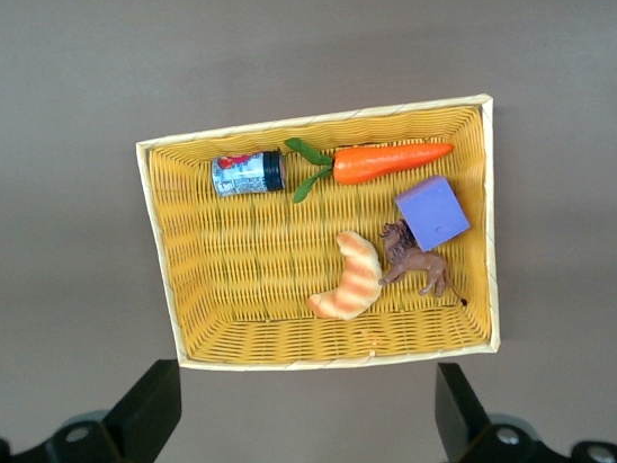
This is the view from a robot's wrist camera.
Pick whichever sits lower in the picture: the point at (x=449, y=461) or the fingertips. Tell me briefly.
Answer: In the picture, the point at (x=449, y=461) appears lower than the fingertips.
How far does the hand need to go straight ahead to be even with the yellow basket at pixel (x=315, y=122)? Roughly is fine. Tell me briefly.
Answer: 0.32m forward.
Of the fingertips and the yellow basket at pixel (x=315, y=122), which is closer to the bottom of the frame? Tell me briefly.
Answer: The fingertips are nearer the bottom of the frame than the yellow basket at pixel (x=315, y=122).
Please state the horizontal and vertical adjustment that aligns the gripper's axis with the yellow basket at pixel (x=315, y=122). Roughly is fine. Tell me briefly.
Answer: Go 0.01m left and 0.12m up.
